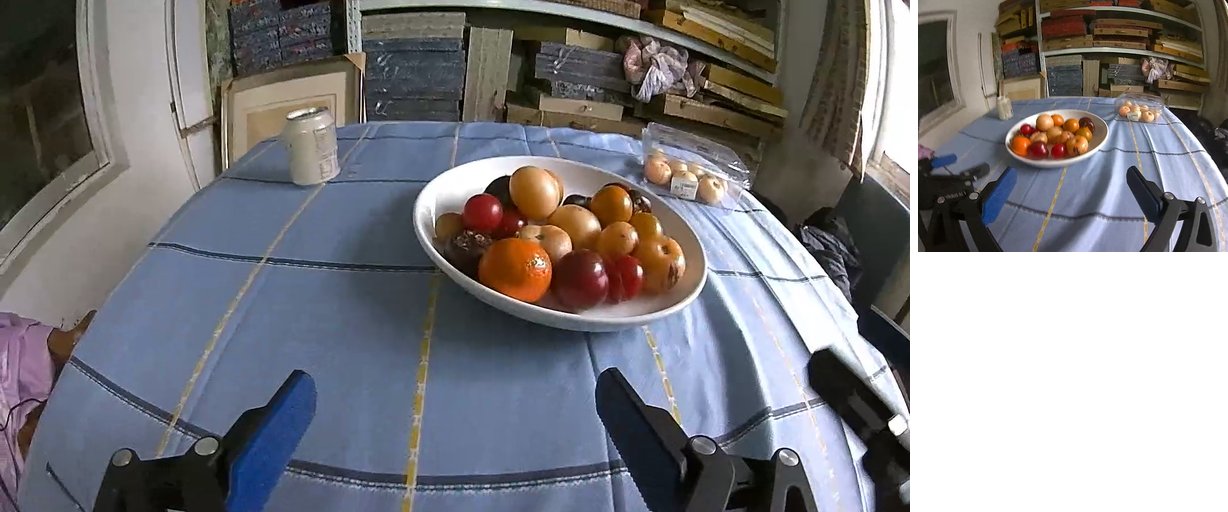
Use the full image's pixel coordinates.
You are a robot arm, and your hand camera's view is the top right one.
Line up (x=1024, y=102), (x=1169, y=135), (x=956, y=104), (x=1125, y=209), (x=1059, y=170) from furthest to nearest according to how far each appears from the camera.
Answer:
(x=956, y=104) > (x=1024, y=102) > (x=1169, y=135) > (x=1059, y=170) > (x=1125, y=209)

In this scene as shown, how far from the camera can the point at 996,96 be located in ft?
4.908

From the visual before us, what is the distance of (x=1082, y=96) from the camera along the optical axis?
4.701ft

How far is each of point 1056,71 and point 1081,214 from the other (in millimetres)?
1392

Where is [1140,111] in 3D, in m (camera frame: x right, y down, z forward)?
(0.232, -0.052, 0.421)

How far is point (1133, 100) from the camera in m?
0.442

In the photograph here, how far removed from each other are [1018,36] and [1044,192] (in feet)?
5.980

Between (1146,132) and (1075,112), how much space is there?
0.227 metres

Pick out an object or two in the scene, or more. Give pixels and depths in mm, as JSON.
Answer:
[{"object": "bowl", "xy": [1104, 127], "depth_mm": 328}, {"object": "white can", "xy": [1004, 108], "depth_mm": 481}]

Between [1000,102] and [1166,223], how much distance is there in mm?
556

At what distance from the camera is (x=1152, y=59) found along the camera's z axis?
105.6cm

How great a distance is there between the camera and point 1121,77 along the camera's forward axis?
1201mm

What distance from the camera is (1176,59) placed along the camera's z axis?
0.930 meters

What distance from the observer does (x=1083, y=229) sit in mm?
135

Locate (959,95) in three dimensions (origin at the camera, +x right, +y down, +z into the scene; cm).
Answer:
(-120.8, -34.3, 102.8)

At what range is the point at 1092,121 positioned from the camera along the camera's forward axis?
37.6 cm

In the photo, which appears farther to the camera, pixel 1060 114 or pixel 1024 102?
pixel 1024 102

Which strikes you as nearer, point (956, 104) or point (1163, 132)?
point (1163, 132)
